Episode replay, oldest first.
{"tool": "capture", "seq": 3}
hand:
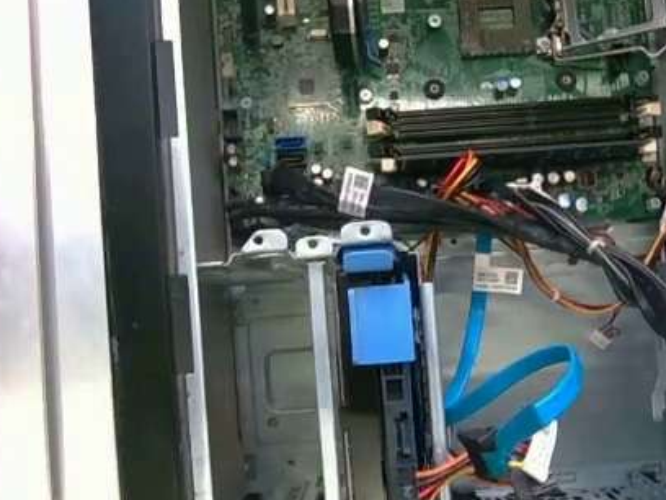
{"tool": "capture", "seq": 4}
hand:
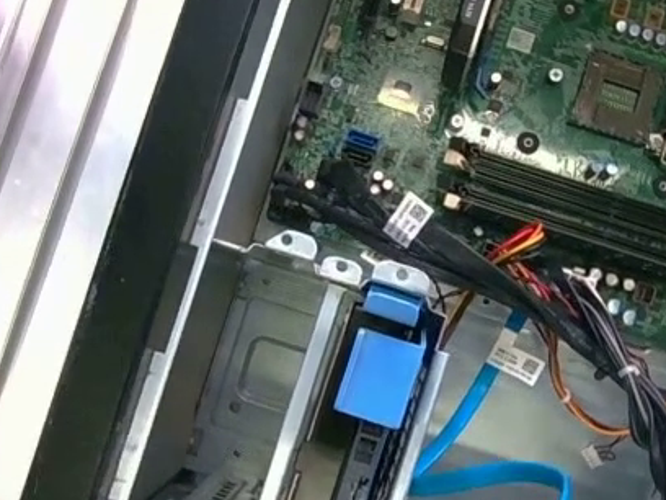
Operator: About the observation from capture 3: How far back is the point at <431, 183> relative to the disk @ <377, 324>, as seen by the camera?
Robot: Around 136 millimetres.
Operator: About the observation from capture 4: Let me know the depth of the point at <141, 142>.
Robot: Around 187 millimetres.
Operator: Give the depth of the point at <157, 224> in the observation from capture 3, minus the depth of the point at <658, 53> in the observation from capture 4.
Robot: -124 millimetres.
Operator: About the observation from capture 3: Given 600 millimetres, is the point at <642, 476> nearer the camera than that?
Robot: Yes.
